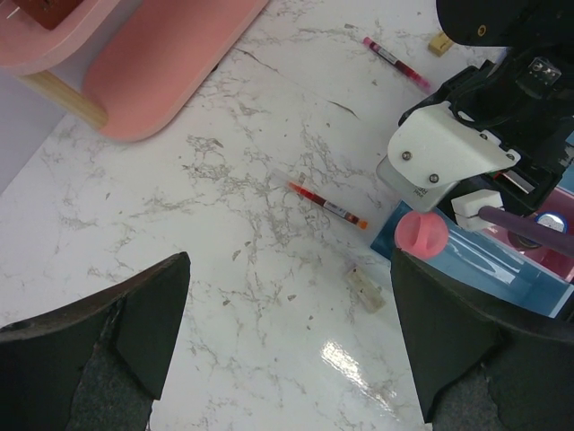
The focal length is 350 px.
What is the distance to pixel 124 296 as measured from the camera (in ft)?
0.31

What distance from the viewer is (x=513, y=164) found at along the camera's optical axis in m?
0.20

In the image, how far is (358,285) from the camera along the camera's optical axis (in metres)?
0.41

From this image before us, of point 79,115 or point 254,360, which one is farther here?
point 79,115

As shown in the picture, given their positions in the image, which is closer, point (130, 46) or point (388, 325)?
point (388, 325)

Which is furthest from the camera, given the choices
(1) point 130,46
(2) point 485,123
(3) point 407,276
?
(1) point 130,46

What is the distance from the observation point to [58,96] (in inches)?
17.37

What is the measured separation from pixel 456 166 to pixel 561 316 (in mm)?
292

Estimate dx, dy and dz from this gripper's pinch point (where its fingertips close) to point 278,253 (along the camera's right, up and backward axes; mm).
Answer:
(-16, -28, -299)

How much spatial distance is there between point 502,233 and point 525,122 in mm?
215

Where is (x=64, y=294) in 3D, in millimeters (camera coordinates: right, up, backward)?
(-329, -111, -502)

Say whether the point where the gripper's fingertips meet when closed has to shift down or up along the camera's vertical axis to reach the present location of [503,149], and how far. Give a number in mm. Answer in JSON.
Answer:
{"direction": "up", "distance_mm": 60}

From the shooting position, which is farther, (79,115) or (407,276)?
(79,115)

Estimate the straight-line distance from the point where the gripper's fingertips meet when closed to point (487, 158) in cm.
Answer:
12.1

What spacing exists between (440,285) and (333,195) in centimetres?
35.0

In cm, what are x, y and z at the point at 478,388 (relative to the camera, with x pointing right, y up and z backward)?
(4.3, -3.9, -8.0)

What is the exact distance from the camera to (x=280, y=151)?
1.573 ft

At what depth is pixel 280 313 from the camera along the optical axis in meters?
0.43

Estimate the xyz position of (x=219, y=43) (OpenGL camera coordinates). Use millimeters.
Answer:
(-107, 254, -512)

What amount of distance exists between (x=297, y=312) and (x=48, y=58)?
0.38 m

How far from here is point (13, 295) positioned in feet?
1.71

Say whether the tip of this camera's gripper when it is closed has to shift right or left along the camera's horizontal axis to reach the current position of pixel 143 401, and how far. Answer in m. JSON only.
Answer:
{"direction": "left", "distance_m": 0.043}

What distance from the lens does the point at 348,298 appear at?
418 millimetres

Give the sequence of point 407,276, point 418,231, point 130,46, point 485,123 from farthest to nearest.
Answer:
point 130,46 > point 418,231 > point 485,123 > point 407,276

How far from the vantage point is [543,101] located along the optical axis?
20.2 cm

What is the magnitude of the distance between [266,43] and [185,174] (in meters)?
0.23

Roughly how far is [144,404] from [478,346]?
0.311ft
